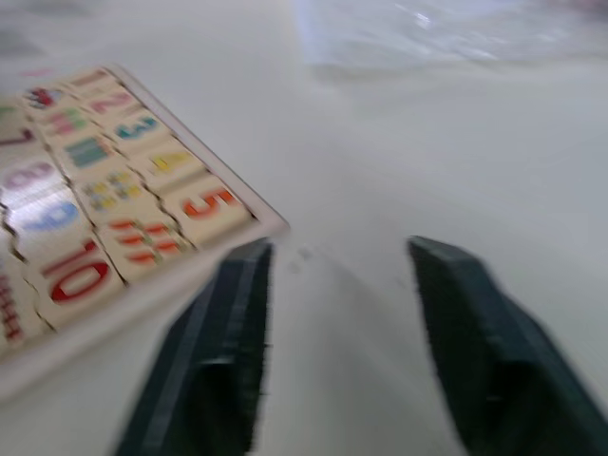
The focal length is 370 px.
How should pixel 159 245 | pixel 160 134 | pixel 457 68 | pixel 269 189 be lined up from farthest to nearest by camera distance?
pixel 457 68
pixel 160 134
pixel 269 189
pixel 159 245

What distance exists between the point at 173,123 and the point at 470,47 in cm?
19.5

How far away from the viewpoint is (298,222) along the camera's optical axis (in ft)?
0.52

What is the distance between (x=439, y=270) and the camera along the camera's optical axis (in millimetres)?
79

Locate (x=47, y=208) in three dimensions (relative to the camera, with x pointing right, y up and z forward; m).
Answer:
(-0.113, 0.008, 0.162)

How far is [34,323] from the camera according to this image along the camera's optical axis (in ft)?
0.41

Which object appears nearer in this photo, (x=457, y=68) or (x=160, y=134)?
(x=160, y=134)

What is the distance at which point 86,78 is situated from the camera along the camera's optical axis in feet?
0.79

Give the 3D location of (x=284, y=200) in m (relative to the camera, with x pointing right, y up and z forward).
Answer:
(-0.009, 0.011, 0.168)

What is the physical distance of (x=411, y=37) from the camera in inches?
9.65

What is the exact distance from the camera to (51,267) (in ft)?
0.46

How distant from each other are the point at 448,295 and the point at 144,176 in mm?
150

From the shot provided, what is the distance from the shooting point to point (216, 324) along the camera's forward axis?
6.3 centimetres

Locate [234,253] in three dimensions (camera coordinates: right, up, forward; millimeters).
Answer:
(-15, -6, 82)

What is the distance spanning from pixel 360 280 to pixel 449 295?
61 millimetres

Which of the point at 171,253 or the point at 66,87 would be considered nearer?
the point at 171,253

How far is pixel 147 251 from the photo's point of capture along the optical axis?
0.14 m

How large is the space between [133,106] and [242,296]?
7.58 inches

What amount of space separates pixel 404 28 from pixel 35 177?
23.6 centimetres

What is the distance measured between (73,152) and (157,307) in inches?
4.29

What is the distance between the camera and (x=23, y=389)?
0.12 meters

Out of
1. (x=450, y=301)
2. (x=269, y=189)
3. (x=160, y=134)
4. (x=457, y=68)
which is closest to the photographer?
(x=450, y=301)

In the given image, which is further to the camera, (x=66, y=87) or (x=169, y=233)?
(x=66, y=87)
